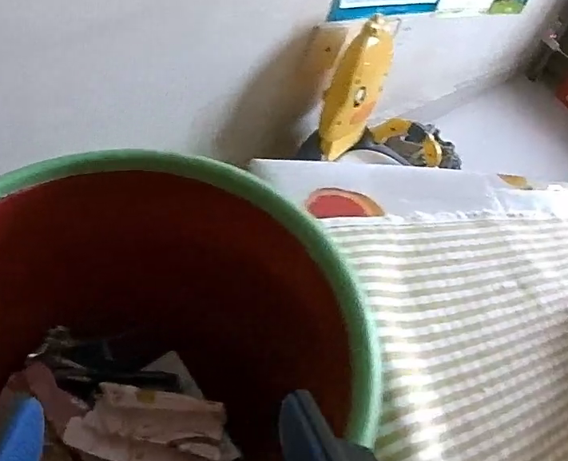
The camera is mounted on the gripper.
- the round bin located at 113,391 distance to camera: 11.9 in
- dist the point at 319,4 to the round bin located at 113,391: 22.8 in
- d(the striped cloth located at 487,336, the point at 498,364): 0.8 in
- the striped cloth located at 487,336 distance from viewpoint: 12.5 in
